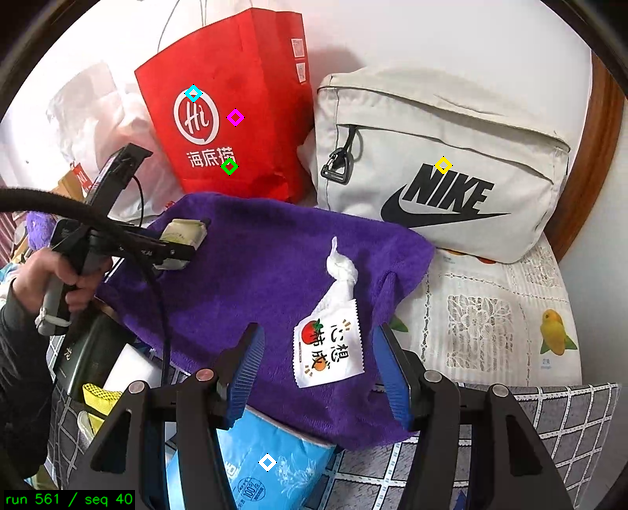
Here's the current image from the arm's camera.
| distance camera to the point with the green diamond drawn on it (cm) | 29 |
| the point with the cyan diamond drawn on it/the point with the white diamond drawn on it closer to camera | point with the white diamond drawn on it |
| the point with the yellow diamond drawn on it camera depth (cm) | 20 |
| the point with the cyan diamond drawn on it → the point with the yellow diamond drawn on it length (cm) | 30 |
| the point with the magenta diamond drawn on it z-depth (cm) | 23 |
